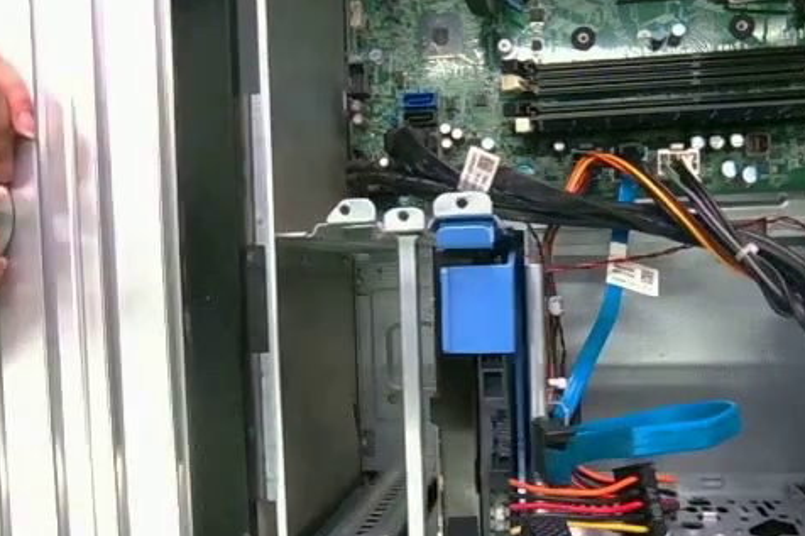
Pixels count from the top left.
(1) Which side of the image should the motherboard located at (540, 21) move toward to become horizontally centred?
Solution: left
(2) Thinking about the blue block located at (476, 291), would the motherboard located at (540, 21) need to go farther away from the camera or closer to the camera to end up in the same spot?
Solution: closer
(3) Picture-wise, does getting the blue block located at (476, 291) to the motherboard located at (540, 21) require moving it down or up?
Solution: up
